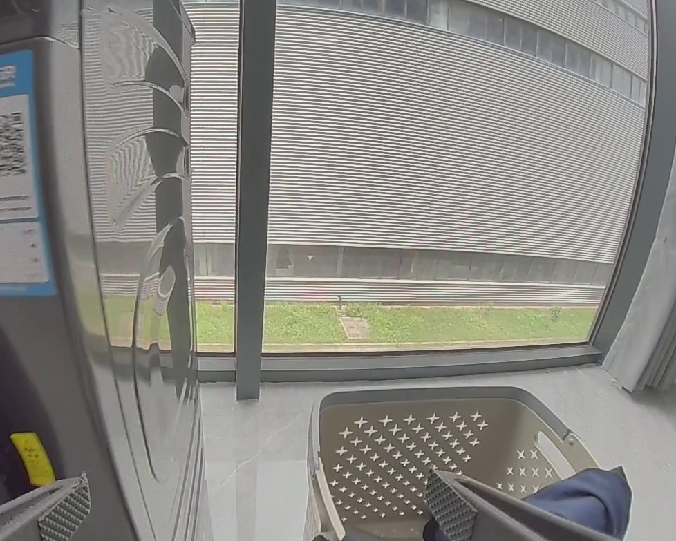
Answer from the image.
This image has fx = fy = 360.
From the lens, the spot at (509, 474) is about 22 in away.
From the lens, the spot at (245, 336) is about 34 in away.
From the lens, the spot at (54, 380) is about 6 in away.
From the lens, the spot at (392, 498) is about 24 in away.
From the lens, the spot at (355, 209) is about 40 in away.
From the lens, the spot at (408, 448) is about 22 in away.
